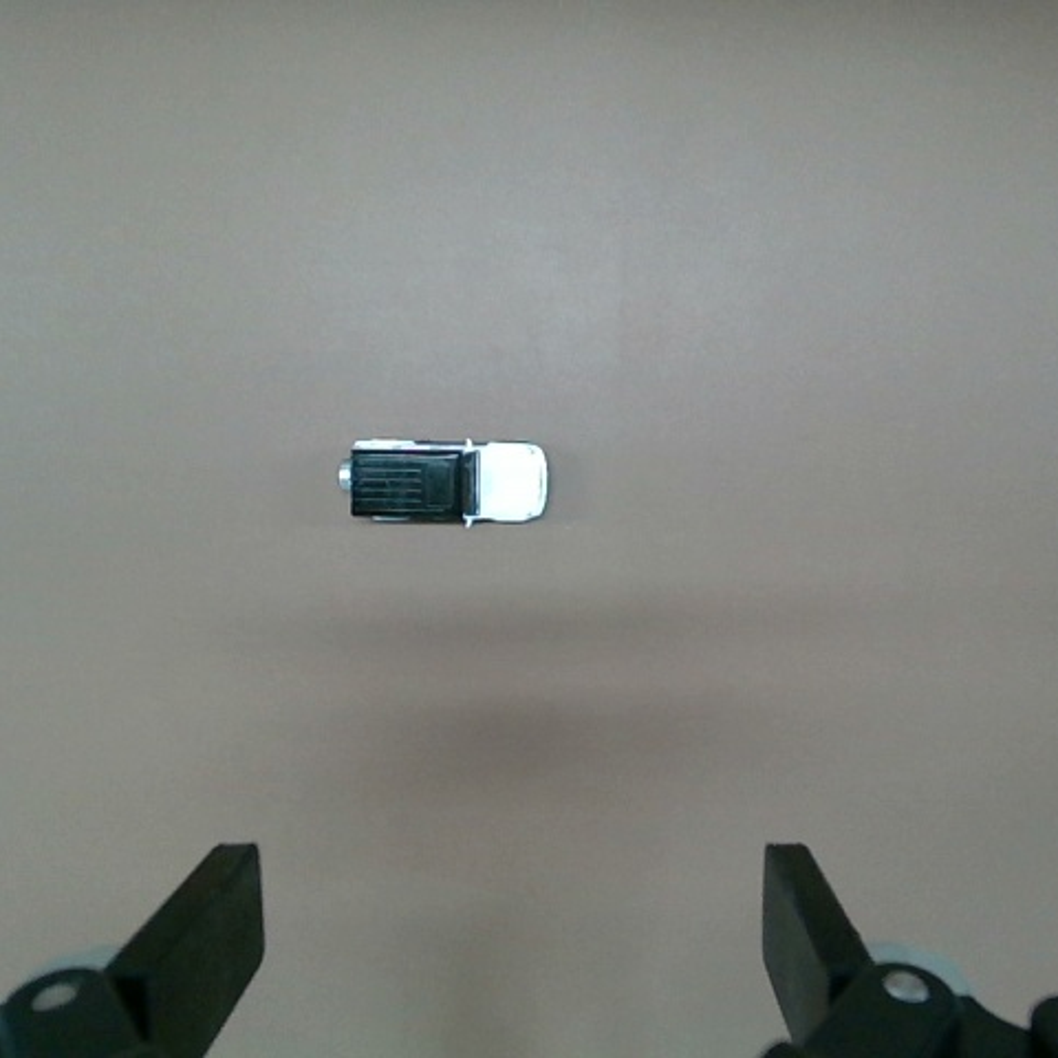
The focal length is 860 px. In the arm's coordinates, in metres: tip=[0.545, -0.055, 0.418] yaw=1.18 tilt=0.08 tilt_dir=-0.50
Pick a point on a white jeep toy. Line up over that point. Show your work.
White jeep toy: pixel (446, 479)
Where the gripper would land: (559, 527)
Offset right in the picture ≈ -0.070 m
Offset up in the picture ≈ 0.037 m
Picture right, in the arm's axes = (cos(yaw), sin(yaw)) = (cos(1.18), sin(1.18)) = (0.381, 0.925)
Picture up, in the arm's axes = (-sin(yaw), cos(yaw)) = (-0.925, 0.381)
Move = offset right × picture right + offset up × picture up = -0.070 × (0.381, 0.925) + 0.037 × (-0.925, 0.381) = (-0.061, -0.051) m
New position = tip + move = (0.545, -0.055) + (-0.061, -0.051) = (0.484, -0.106) m
Length of the move = √((-0.061)² + (-0.051)²) = 0.080 m
Lined up already (within 0.02 m)? 0.080 ≥ 0.02, so no
